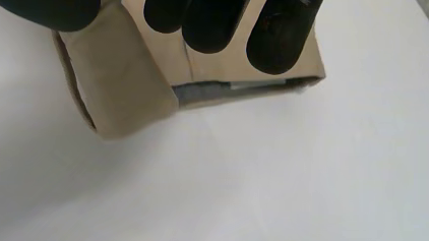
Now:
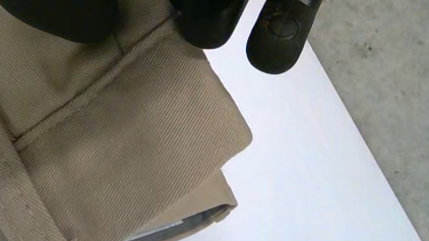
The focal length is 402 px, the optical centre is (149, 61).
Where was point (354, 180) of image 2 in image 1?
[421, 66]
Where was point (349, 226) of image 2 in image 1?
[412, 103]
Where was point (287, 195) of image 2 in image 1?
[348, 75]
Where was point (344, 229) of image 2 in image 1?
[406, 105]
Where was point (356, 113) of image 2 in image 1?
[428, 6]
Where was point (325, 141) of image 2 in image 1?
[391, 32]
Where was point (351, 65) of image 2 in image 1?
out of view
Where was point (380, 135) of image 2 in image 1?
out of view
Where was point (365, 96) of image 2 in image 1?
out of view
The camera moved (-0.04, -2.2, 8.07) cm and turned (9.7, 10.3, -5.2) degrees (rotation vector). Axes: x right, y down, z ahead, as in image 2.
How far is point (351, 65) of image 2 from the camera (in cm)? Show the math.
Same point in image 1: out of view, so can't triangulate
Depth by eye ≈ 65.0 cm
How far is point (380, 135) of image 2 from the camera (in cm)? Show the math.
Same point in image 1: out of view, so can't triangulate
Depth by eye ≈ 63.0 cm
